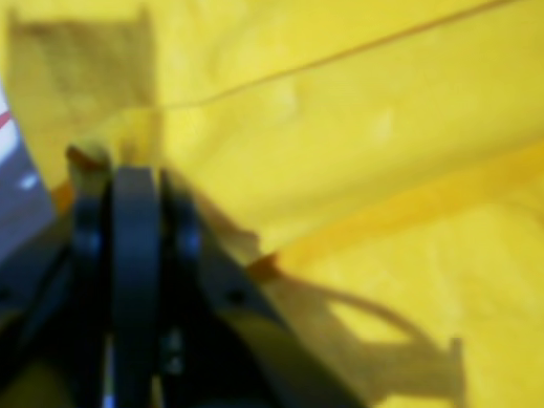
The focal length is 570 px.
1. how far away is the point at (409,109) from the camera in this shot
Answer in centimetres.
Approx. 13.9 cm.
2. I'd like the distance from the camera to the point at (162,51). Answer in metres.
Approx. 0.145 m.
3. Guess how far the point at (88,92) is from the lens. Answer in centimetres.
Approx. 14.2 cm.
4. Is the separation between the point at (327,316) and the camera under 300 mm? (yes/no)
Yes.
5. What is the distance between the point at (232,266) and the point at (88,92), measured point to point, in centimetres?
Approx. 7.2 cm.
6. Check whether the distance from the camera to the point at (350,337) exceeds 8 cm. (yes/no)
Yes.
